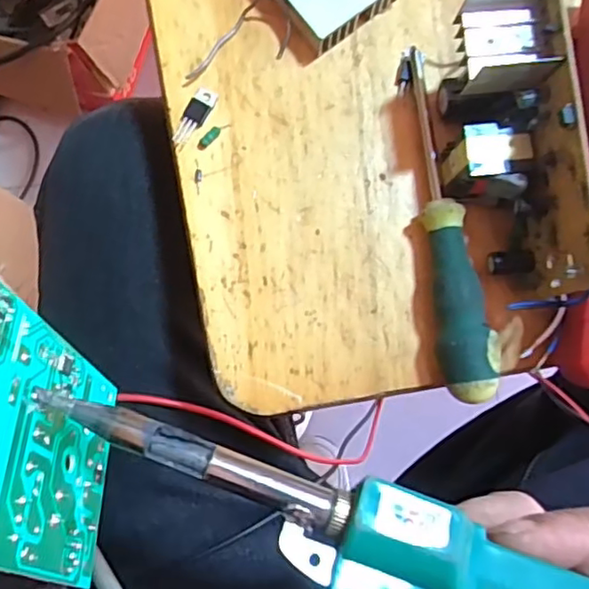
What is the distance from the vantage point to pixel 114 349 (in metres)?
0.315

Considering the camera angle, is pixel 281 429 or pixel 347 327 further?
pixel 281 429

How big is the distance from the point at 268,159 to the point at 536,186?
115 millimetres

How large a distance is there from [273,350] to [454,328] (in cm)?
7.8

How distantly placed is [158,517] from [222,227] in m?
0.162

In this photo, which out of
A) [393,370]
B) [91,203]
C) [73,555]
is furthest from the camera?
[91,203]

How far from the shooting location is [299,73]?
28.7 centimetres

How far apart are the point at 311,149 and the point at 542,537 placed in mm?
183

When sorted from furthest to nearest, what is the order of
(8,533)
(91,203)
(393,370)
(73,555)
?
(91,203)
(393,370)
(73,555)
(8,533)

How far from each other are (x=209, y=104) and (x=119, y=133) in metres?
0.069

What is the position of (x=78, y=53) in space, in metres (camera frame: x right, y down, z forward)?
(-0.238, -0.265, 0.674)

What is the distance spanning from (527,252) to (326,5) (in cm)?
13.9

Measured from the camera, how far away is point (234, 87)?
0.287 m

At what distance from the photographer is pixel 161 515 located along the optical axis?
32.6 cm

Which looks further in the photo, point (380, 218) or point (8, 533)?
point (380, 218)

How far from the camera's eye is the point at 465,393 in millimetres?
250

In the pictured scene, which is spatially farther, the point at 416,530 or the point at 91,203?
the point at 91,203

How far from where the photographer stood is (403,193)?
11.06 inches

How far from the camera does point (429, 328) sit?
0.275 metres

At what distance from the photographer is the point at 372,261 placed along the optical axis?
0.911 feet

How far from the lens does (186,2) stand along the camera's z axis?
0.292m

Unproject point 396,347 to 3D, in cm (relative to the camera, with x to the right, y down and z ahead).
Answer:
(4.5, 2.4, 27.4)

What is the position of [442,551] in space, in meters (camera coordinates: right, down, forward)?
(0.041, 0.071, 0.170)
